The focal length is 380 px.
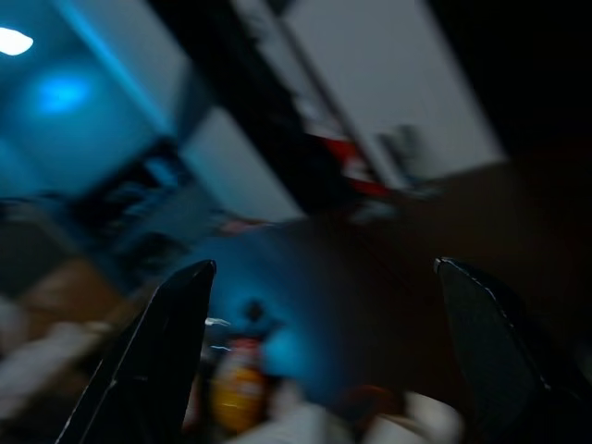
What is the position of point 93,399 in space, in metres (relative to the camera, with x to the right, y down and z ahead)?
(-0.034, 0.031, 0.063)

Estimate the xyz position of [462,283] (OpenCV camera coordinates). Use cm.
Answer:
(4.3, 1.7, 9.6)

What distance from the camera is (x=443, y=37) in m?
0.55

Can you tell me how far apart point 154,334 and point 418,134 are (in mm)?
686

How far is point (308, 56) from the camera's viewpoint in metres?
0.80

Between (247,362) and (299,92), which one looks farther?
(299,92)

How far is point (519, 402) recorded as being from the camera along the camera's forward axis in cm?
6.9

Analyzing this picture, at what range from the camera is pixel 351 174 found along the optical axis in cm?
92.3

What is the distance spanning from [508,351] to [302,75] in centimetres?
85.4

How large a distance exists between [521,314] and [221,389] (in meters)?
0.37

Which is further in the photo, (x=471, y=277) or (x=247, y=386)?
(x=247, y=386)

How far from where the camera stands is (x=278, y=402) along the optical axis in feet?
1.19

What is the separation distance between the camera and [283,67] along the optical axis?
0.91m

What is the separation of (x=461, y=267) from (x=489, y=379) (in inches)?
1.16

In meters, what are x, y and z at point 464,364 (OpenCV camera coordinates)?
(0.043, 0.038, 0.096)

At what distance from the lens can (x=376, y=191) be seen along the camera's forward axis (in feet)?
2.85

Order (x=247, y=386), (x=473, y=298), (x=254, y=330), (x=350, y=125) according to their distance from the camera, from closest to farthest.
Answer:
(x=473, y=298) < (x=247, y=386) < (x=254, y=330) < (x=350, y=125)

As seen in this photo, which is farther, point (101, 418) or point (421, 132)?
point (421, 132)

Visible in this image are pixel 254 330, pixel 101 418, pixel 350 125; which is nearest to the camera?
pixel 101 418

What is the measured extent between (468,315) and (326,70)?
0.77 metres

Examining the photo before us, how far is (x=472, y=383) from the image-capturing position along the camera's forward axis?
0.298ft

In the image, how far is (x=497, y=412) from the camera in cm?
7.6

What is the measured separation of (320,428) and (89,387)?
0.22m
